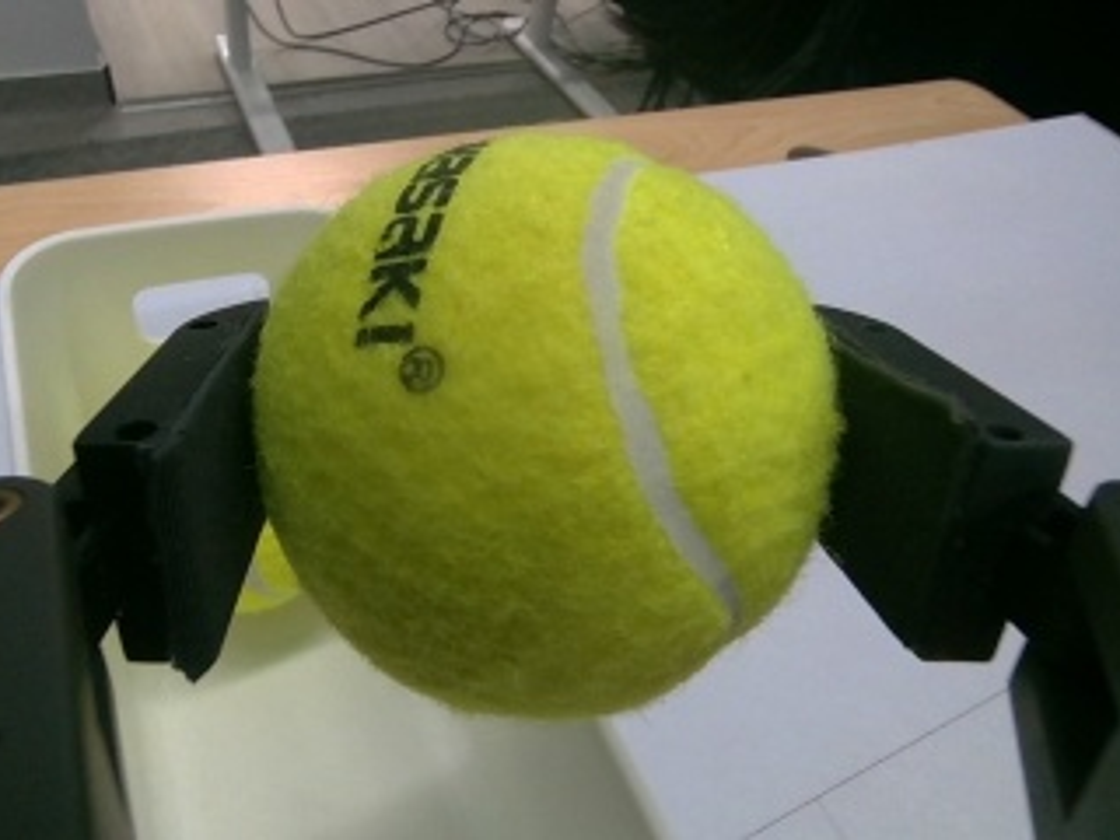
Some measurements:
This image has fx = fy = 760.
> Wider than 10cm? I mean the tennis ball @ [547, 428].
Nope
